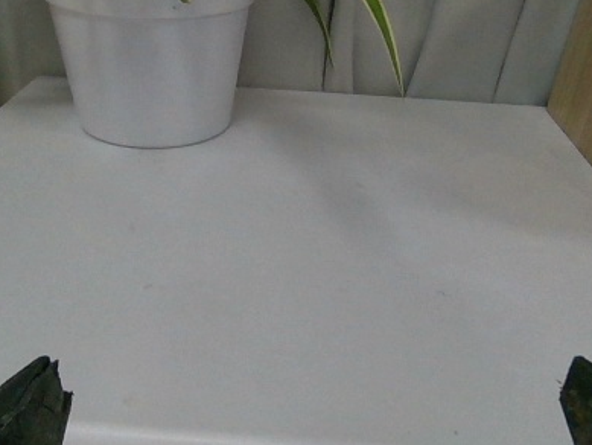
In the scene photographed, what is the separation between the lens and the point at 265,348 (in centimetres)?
32.0

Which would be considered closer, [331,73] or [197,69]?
[197,69]

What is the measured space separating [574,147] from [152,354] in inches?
18.35

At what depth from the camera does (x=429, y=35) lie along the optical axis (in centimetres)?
64.0

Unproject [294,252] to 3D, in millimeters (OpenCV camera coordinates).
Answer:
(-2, 20, 405)

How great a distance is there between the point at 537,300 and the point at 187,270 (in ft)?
0.711

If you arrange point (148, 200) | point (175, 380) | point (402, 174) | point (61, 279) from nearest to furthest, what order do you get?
point (175, 380) < point (61, 279) < point (148, 200) < point (402, 174)

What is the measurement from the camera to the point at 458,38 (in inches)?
25.27

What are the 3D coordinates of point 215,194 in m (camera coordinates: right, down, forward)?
(-0.062, -0.021, 0.463)

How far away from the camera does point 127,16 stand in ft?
1.455

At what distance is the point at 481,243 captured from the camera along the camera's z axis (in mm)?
435

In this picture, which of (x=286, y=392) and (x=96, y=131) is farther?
(x=96, y=131)

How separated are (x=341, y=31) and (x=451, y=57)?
4.68 inches

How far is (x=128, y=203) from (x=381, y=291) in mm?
195

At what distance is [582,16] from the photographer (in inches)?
24.15

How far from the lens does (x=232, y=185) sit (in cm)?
47.9

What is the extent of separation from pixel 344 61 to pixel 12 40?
1.172ft

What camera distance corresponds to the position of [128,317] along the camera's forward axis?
1.086 ft

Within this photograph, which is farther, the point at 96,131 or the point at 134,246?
the point at 96,131

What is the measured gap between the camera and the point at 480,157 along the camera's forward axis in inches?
22.10

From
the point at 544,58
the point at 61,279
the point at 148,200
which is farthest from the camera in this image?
the point at 544,58

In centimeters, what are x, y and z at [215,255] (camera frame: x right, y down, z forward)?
(-5.3, 2.2, 39.4)
